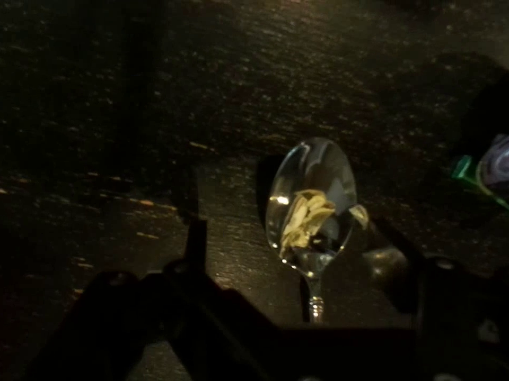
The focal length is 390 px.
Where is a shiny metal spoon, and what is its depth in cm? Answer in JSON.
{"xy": [314, 212], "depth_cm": 15.8}
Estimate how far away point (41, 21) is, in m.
0.157
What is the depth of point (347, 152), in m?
0.185
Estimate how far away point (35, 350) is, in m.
0.191
